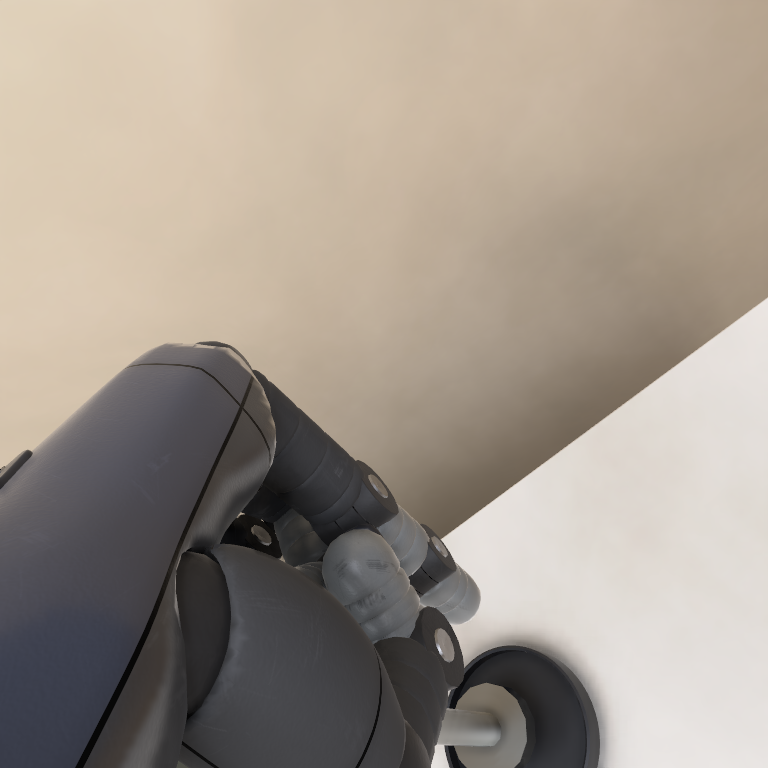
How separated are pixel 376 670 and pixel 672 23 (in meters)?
0.684

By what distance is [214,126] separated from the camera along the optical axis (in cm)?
56.4

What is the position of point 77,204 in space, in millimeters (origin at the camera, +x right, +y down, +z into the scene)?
(-242, -142, 572)

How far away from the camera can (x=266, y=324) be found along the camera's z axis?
2.368 feet

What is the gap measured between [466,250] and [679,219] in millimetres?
262

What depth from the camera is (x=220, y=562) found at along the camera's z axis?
99 millimetres

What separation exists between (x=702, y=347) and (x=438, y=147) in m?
0.285

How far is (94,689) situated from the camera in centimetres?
7.4

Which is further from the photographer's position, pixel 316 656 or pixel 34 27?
pixel 34 27

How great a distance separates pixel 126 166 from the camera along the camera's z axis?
1.848 feet

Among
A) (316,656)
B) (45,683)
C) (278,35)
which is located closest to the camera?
(45,683)

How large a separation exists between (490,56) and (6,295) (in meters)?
0.450

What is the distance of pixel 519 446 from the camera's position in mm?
1036

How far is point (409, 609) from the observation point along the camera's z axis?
0.148 metres

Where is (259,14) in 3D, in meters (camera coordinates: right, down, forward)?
(-0.089, -0.264, 0.518)

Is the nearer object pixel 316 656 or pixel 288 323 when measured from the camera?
pixel 316 656

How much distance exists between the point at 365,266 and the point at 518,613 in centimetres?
35.5

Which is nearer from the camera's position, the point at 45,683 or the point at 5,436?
the point at 45,683

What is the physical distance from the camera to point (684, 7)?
626mm

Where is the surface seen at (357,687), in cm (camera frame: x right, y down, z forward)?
(-0.4, 4.3, 10.3)

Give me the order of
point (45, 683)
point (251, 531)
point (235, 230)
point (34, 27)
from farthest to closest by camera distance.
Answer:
1. point (235, 230)
2. point (34, 27)
3. point (251, 531)
4. point (45, 683)

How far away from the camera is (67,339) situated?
25.87 inches

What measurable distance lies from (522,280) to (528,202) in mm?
101
